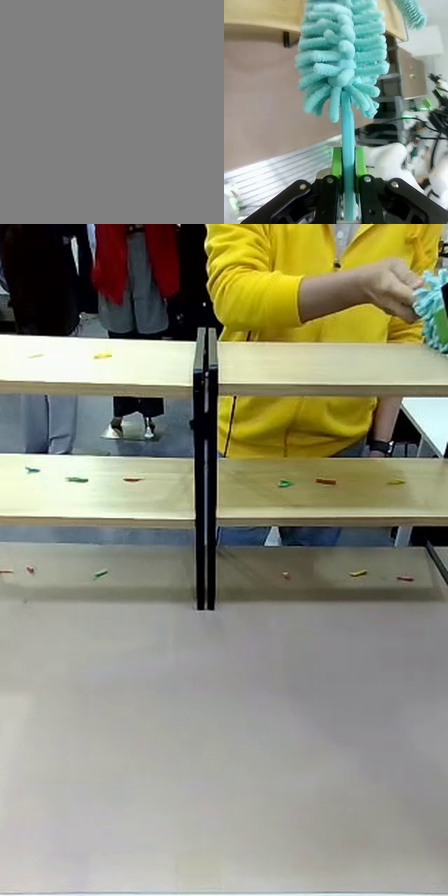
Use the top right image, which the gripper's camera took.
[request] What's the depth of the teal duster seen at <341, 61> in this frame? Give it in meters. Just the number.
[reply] 0.120
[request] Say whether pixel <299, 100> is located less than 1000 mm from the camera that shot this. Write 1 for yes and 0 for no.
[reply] 1
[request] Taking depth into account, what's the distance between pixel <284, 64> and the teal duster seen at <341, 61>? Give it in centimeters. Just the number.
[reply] 58.2
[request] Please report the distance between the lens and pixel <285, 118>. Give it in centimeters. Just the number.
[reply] 64.4
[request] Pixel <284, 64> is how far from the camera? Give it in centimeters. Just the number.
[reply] 64.0
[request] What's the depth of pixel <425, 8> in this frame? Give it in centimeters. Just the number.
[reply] 226.0
